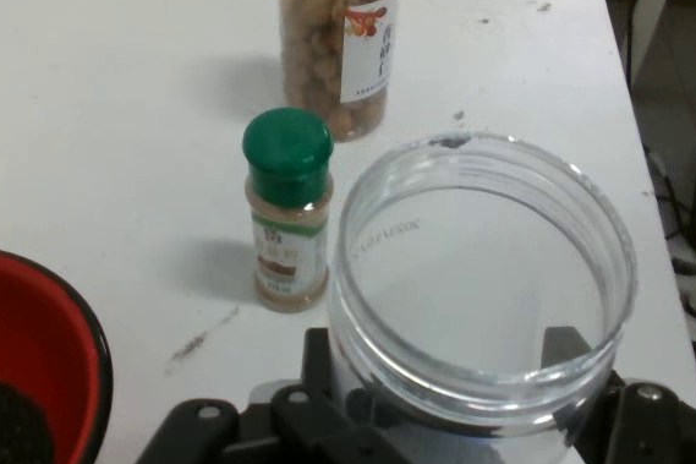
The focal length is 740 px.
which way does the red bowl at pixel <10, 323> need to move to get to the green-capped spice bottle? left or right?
right
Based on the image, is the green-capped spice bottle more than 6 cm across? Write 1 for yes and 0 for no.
0
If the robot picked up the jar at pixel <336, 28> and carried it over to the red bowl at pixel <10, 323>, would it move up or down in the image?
down
